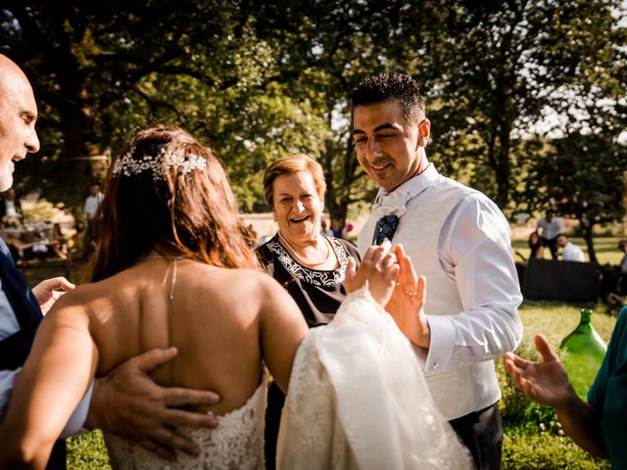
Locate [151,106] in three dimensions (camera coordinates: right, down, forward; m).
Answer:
(-4.39, -3.49, 12.83)

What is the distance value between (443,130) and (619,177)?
15.8 ft

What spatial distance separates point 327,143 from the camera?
2292 centimetres

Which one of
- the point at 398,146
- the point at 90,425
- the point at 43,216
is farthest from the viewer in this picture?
the point at 43,216

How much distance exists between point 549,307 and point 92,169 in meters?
11.7

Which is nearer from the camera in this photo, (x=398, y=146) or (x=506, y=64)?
(x=398, y=146)

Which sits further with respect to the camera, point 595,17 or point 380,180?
point 595,17

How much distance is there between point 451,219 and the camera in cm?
226

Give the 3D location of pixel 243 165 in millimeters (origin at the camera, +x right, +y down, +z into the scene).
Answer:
(-2306, -2274, 15594)

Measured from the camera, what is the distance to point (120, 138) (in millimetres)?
13367

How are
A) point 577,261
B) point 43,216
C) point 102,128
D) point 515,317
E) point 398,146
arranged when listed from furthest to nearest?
point 43,216 → point 102,128 → point 577,261 → point 398,146 → point 515,317

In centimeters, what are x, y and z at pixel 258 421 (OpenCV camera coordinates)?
(-20, 68, 173)

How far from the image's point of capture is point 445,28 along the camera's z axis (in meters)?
13.3

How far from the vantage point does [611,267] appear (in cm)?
1305

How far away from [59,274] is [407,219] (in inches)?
541

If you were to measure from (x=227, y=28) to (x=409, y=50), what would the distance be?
5.57 meters

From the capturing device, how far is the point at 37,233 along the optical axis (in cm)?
1742

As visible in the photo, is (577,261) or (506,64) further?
(506,64)

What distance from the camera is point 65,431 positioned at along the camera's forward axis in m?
1.56

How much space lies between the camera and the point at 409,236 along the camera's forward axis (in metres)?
2.38

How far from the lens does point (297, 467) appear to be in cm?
159

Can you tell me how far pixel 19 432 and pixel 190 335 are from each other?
0.52 meters

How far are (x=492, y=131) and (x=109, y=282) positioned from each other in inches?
557
